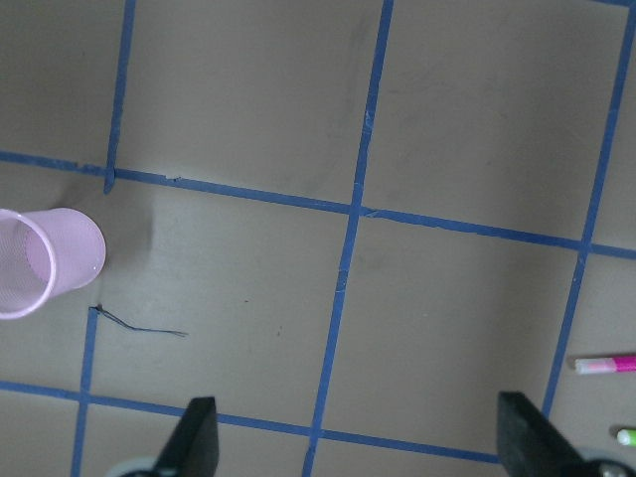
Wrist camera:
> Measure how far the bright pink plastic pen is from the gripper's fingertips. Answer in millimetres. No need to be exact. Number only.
444
